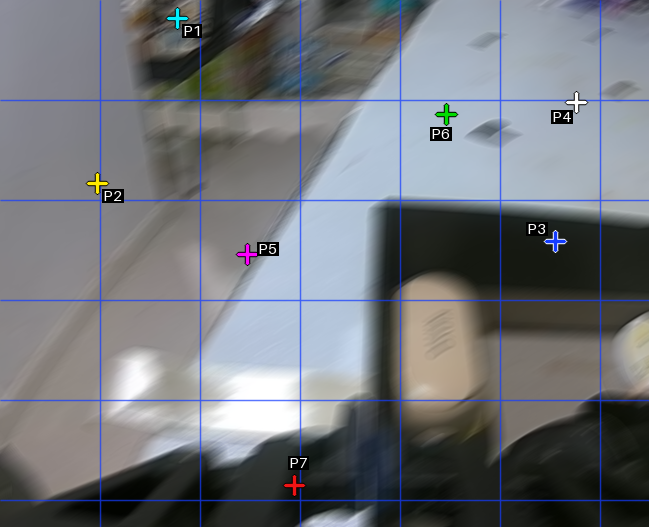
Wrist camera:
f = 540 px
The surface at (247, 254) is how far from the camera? 55.7 inches
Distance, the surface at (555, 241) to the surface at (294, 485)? 6.4 inches
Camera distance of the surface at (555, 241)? 8.1 inches
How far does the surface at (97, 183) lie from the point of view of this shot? 46.2 inches
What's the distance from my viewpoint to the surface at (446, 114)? 16.4 inches
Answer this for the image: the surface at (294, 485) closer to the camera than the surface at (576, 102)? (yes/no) yes
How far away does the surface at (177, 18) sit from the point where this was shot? 48.5 inches
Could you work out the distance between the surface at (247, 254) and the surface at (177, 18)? 25.6 inches
